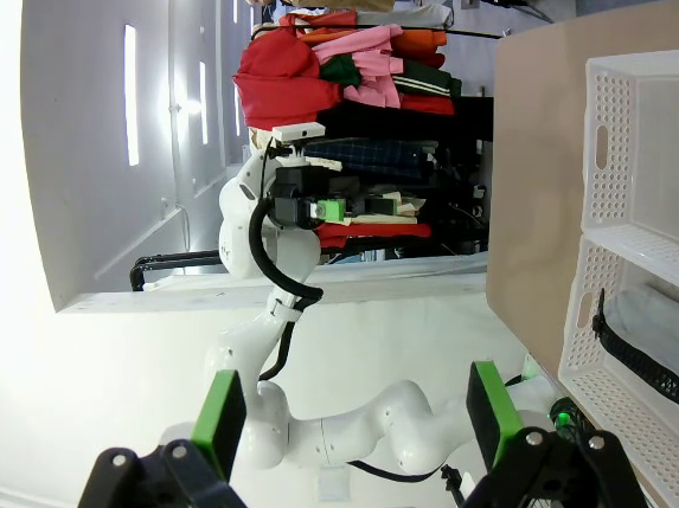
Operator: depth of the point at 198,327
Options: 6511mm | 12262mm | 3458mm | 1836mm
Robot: 1836mm
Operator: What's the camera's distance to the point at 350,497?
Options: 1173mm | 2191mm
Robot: 2191mm
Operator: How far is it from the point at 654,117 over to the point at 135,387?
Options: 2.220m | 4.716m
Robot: 2.220m
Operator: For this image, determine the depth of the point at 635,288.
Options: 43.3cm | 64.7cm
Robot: 43.3cm
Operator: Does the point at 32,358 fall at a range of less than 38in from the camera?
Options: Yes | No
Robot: No
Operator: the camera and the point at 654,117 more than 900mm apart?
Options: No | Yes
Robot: No
